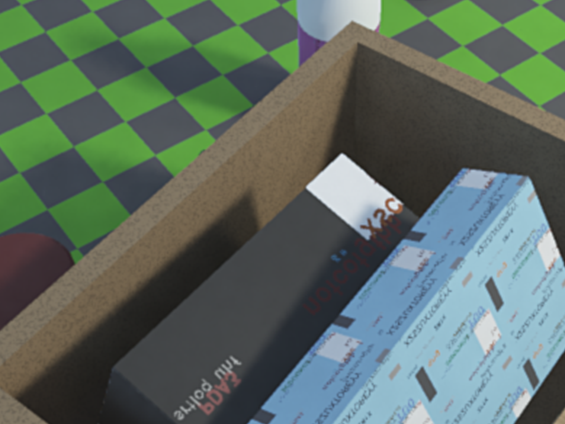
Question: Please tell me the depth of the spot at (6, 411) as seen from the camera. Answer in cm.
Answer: 41.7

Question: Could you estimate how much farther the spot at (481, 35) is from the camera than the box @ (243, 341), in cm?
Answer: 39.0

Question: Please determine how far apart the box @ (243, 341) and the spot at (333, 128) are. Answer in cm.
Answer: 19.3

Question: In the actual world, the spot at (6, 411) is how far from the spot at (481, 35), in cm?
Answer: 54.6

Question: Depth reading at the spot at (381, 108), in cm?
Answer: 58.7

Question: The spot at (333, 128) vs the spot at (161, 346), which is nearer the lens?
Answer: spot at (161, 346)

